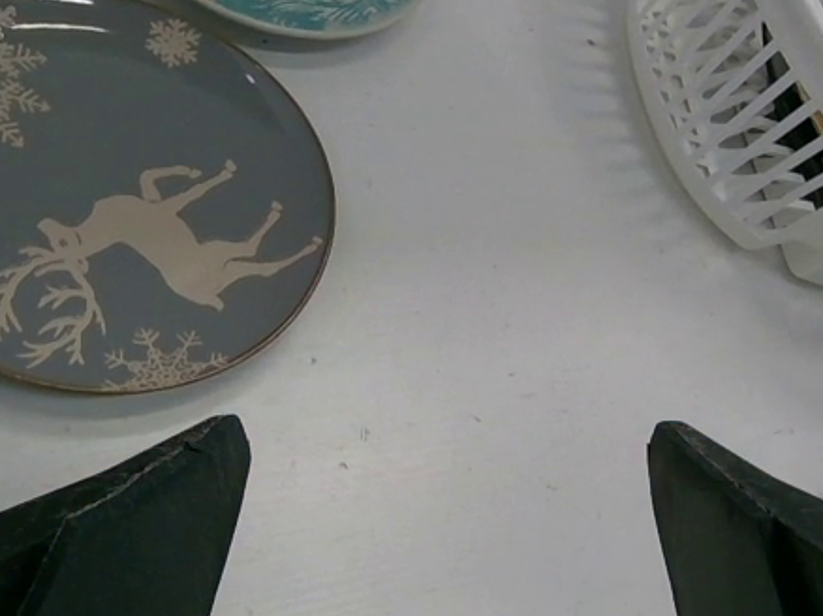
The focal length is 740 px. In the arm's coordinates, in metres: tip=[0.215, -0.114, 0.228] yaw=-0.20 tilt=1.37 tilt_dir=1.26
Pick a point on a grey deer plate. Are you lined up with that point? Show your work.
Grey deer plate: at (111, 190)
Spot straight below the gripper: (232, 579)
Offset right in the picture ≈ -0.083 m
Offset up in the picture ≈ 0.172 m
Picture right, in the arm's axes = (cos(yaw), sin(yaw)) = (cos(-0.20), sin(-0.20)) = (0.980, -0.199)
Picture up, in the arm's axes = (-sin(yaw), cos(yaw)) = (0.199, 0.980)
Move = offset right × picture right + offset up × picture up = -0.083 × (0.980, -0.199) + 0.172 × (0.199, 0.980) = (-0.047, 0.185) m
Target = tip + move = (0.215, -0.114) + (-0.047, 0.185) = (0.168, 0.071) m
Distance to move = √((-0.047)² + 0.185²) = 0.191 m
Lined up (within 0.02 m)? 0.191 ≥ 0.02, so no
